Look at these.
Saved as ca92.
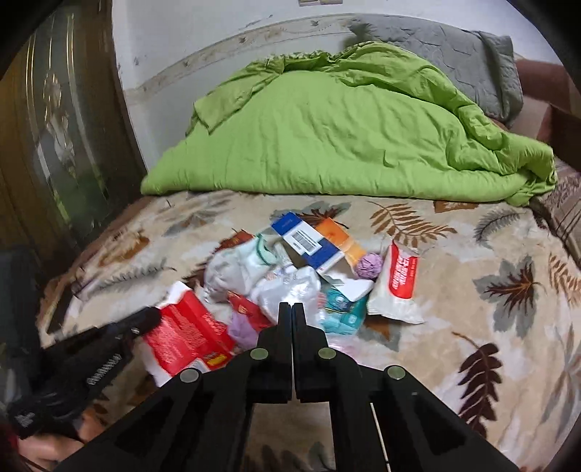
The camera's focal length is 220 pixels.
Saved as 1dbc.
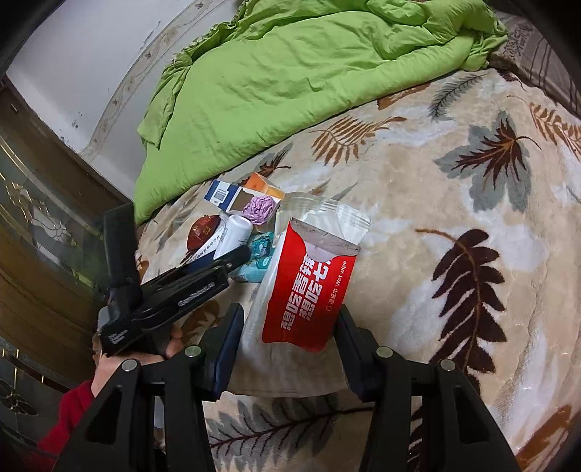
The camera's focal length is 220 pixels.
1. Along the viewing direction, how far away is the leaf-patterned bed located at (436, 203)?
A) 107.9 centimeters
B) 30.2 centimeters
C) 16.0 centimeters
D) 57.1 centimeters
C) 16.0 centimeters
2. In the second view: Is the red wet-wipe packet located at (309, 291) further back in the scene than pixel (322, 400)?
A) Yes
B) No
B) No
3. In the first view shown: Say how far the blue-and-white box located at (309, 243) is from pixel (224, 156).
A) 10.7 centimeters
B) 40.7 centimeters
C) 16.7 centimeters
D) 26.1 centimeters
B) 40.7 centimeters
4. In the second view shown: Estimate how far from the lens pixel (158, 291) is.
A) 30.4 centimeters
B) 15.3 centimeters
B) 15.3 centimeters
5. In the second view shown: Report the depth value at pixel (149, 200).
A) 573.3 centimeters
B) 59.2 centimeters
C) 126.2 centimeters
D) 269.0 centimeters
B) 59.2 centimeters
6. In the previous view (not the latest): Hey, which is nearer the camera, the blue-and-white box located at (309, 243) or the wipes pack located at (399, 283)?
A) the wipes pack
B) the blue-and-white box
A) the wipes pack
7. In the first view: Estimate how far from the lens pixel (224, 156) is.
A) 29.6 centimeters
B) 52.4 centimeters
B) 52.4 centimeters
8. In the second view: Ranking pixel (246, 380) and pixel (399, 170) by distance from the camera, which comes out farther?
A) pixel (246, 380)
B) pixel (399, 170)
B) pixel (399, 170)
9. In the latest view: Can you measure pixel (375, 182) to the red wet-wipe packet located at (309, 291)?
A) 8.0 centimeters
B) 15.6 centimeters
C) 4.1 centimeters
B) 15.6 centimeters
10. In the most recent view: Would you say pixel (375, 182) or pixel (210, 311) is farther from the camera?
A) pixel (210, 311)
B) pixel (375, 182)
A) pixel (210, 311)
